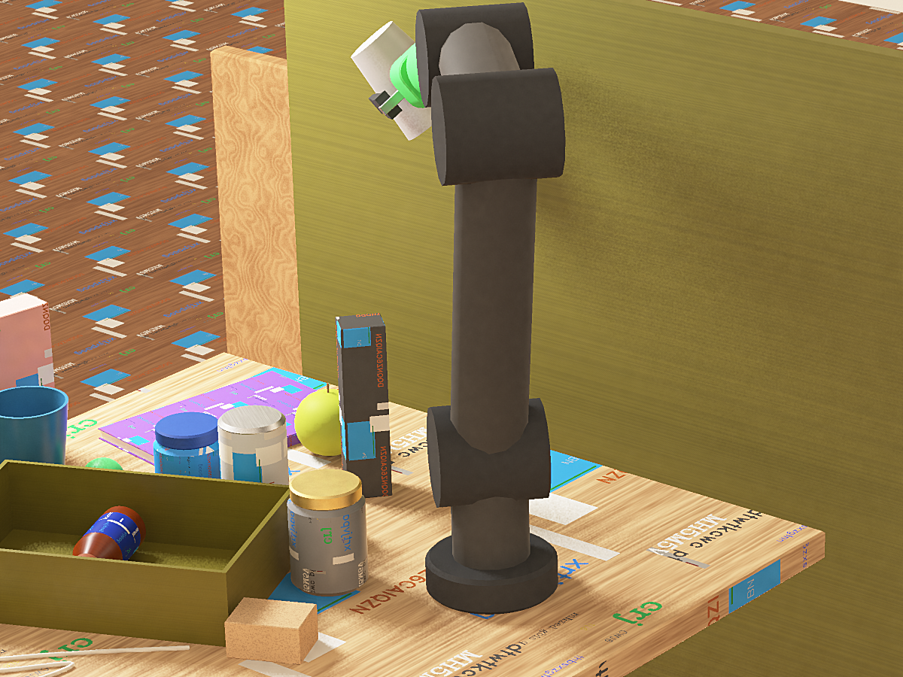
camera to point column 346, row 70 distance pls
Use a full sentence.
In this image, the depth of point column 346, row 70 is roughly 3.93 meters.
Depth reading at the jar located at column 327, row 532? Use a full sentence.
From where the picture was taken, the jar located at column 327, row 532 is about 3.37 meters away.
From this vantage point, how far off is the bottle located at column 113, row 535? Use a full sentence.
The bottle located at column 113, row 535 appears at a camera distance of 3.43 meters.
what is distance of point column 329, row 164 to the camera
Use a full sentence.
The z-distance from the camera to point column 329, row 164 is 3.99 meters.
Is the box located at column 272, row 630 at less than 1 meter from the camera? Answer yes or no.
no
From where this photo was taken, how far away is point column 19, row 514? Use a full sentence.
Along the camera's viewing axis, point column 19, row 514 is 3.55 meters out.
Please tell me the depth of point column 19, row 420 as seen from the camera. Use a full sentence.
From the lens, point column 19, row 420 is about 3.55 meters away.
